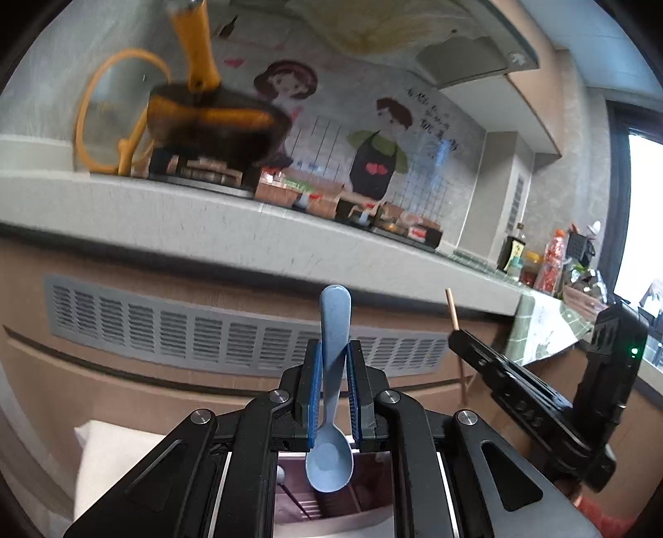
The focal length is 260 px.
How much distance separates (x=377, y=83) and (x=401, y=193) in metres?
0.436

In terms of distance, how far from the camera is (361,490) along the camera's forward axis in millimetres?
274

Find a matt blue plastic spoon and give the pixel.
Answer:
(330,418)

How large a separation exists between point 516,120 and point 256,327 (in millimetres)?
1218

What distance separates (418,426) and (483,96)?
1137 mm

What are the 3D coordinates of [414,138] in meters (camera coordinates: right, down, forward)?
(0.313, -0.542, 0.831)

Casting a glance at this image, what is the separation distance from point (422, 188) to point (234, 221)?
35.73 inches

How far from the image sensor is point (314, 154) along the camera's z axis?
74.2cm

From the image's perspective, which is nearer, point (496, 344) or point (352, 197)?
point (496, 344)

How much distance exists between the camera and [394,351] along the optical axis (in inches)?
13.45

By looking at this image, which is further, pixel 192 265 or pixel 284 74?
pixel 284 74

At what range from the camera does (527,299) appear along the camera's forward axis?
1.339 ft

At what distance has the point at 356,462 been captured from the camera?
0.810 feet

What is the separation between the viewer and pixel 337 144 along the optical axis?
0.753m

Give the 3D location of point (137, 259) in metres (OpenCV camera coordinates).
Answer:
(-0.181, -0.019, 0.187)

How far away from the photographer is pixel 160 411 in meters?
0.245

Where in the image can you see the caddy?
(331,494)

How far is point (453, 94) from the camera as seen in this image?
0.759 metres

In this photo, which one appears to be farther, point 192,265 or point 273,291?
point 273,291
